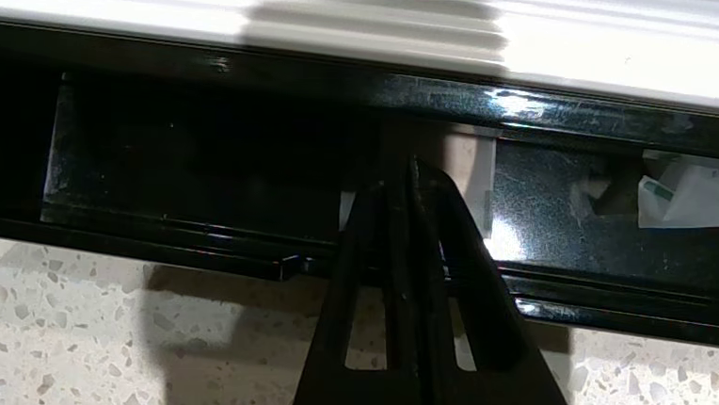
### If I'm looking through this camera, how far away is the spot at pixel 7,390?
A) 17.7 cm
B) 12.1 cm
A

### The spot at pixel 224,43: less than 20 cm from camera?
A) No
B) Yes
B

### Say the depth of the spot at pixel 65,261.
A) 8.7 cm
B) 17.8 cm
B

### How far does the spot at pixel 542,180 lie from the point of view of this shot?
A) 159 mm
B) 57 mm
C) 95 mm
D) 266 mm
A

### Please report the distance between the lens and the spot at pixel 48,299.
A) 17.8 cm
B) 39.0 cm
A

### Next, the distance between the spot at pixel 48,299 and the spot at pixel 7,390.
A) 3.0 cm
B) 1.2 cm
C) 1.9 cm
A

